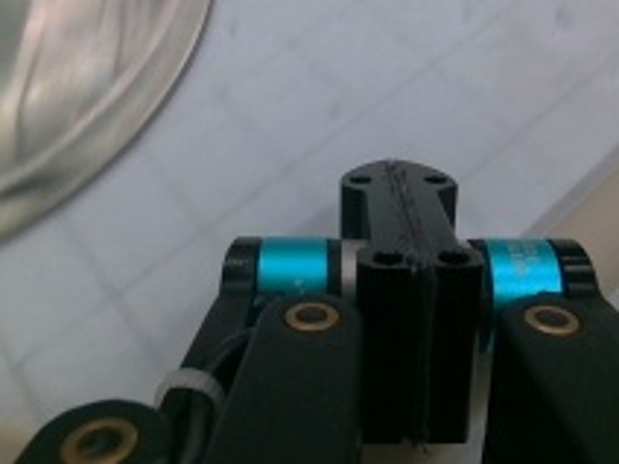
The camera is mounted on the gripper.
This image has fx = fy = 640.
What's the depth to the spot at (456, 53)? Approximately 0.132 m.
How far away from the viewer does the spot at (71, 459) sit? Approximately 0.054 m.
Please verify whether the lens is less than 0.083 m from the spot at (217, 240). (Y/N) N.
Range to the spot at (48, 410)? Approximately 0.109 m.
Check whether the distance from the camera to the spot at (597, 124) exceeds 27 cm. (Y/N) N.
